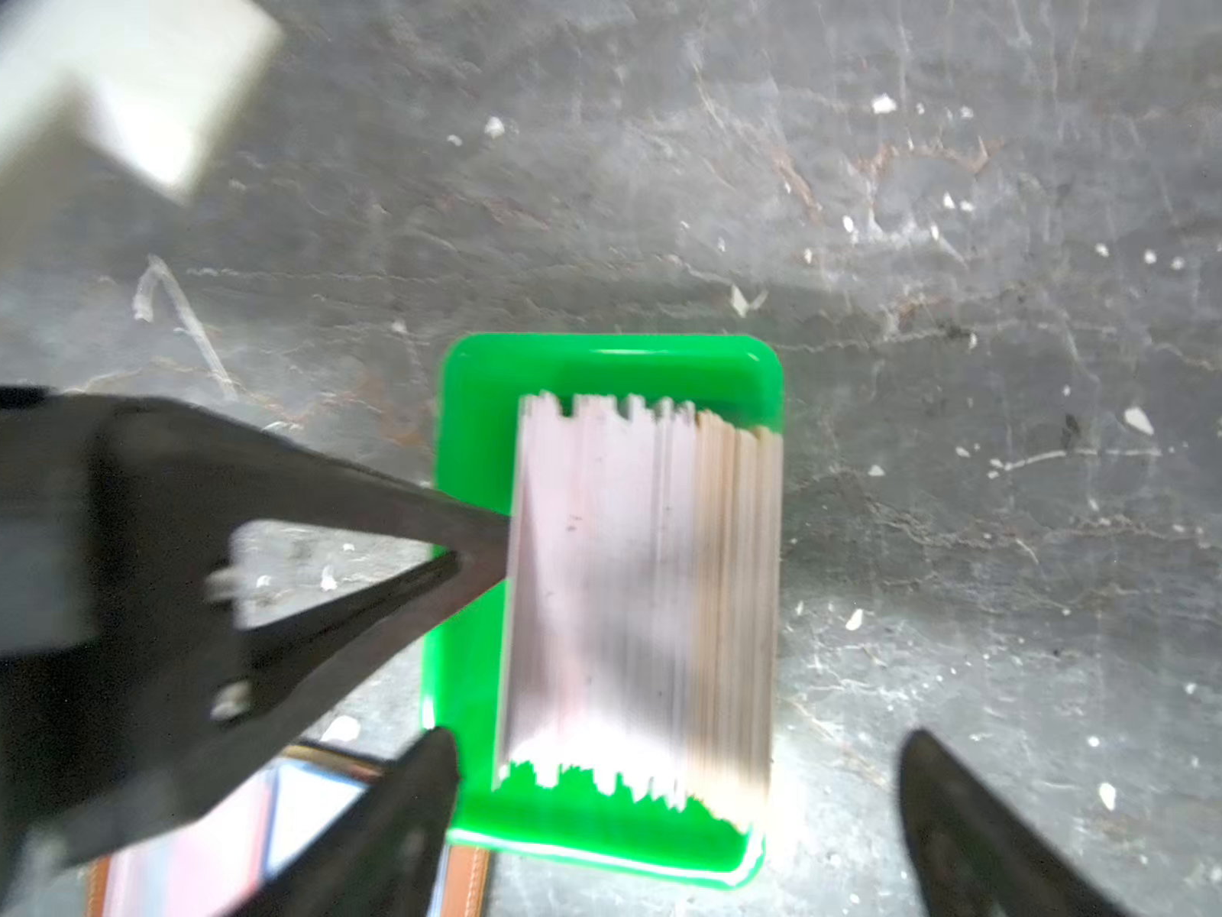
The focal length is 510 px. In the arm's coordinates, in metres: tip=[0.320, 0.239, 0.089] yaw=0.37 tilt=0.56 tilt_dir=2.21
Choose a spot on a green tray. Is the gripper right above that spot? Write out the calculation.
Green tray: pixel (606, 361)
Where the gripper would land: (692, 700)
Gap right in the picture ~ -0.025 m
Gap up in the picture ~ 0.079 m
Picture right, in the arm's axes = (cos(yaw), sin(yaw)) = (cos(0.37), sin(0.37)) = (0.932, 0.362)
Picture up, in the arm's axes = (-sin(yaw), cos(yaw)) = (-0.362, 0.932)
Move = gap right * picture right + gap up * picture up = -0.025 * (0.932, 0.362) + 0.079 * (-0.362, 0.932) = (-0.052, 0.065) m
New position = tip + move = (0.320, 0.239) + (-0.052, 0.065) = (0.268, 0.304) m
Length of the move = sqrt((-0.052)**2 + 0.065**2) = 0.083 m
Lined up (within 0.02 m)? 0.083 >= 0.02, so no
